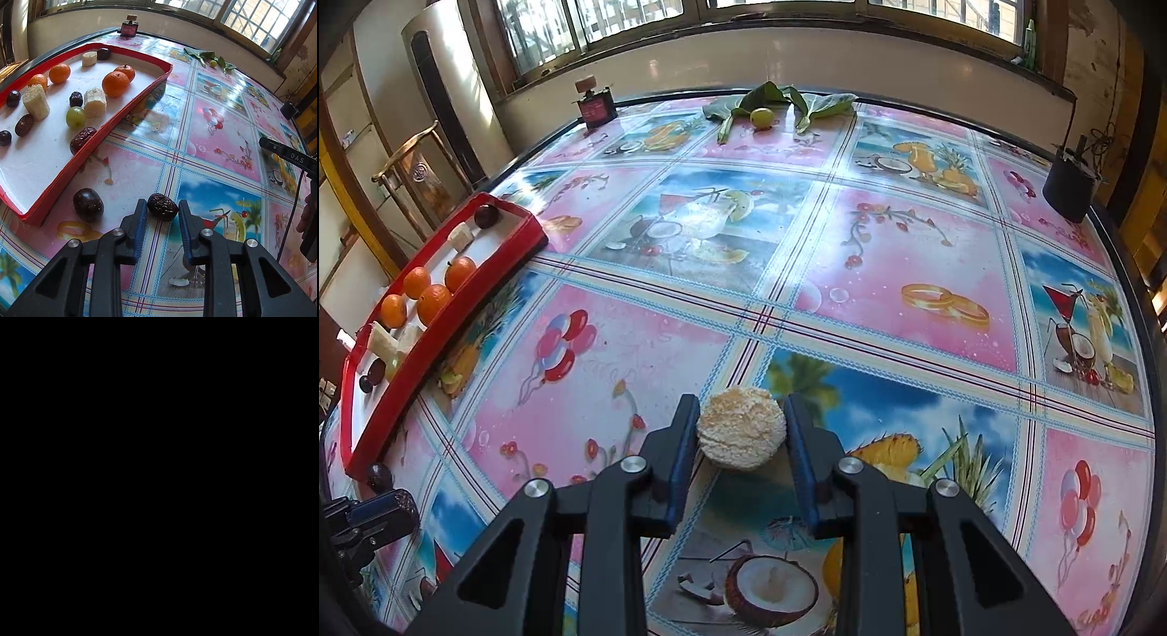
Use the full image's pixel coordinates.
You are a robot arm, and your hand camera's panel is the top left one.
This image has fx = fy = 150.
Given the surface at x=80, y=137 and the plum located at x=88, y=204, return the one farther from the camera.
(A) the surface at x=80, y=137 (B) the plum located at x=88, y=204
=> A
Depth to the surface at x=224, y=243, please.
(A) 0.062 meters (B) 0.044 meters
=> A
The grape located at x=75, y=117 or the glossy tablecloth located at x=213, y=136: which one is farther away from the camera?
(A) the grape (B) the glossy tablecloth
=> B
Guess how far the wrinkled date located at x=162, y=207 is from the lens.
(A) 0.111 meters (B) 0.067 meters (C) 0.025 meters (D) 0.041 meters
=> A
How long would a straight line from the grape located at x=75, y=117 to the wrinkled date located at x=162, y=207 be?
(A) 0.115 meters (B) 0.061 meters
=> A
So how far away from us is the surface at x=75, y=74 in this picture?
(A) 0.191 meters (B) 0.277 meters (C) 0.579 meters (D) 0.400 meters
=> A
